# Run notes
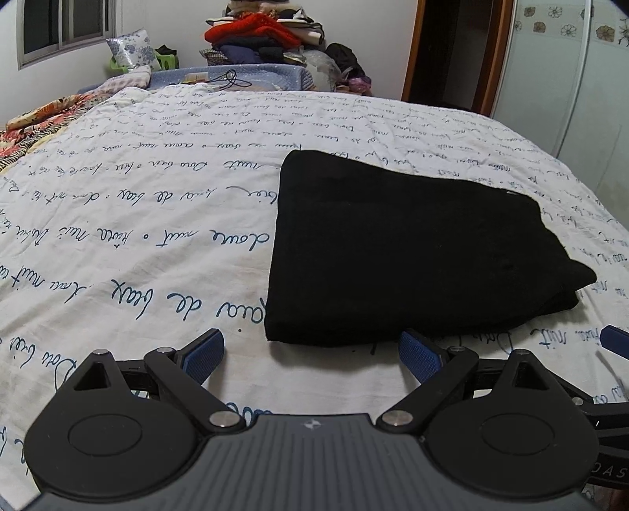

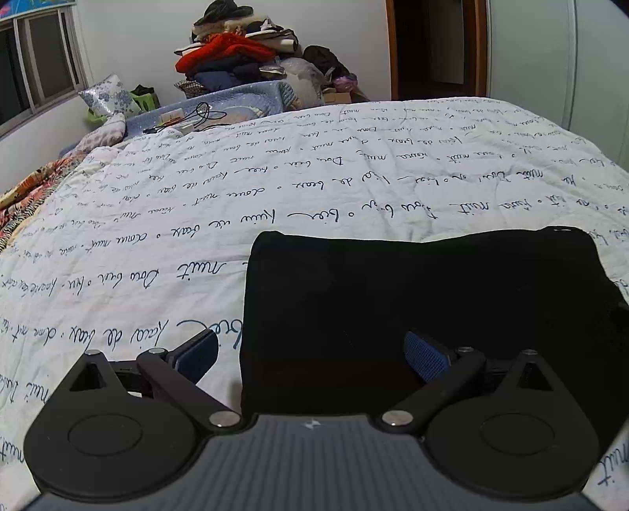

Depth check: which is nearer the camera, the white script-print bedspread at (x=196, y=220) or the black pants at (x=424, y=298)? black pants
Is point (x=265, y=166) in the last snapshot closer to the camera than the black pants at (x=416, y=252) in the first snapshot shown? nope
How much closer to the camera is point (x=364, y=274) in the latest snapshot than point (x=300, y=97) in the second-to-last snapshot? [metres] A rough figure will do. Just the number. 0.45
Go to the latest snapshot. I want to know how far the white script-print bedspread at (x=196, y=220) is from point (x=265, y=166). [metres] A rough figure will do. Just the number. 0.14
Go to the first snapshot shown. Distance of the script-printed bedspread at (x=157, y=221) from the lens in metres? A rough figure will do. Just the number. 0.24
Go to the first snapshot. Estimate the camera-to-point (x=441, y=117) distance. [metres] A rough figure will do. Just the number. 0.62
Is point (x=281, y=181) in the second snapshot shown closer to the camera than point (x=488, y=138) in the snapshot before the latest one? yep
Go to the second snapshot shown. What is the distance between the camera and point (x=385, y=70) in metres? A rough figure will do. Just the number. 2.21
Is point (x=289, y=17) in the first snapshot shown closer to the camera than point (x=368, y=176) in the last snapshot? nope
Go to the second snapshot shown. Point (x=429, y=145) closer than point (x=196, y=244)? nope
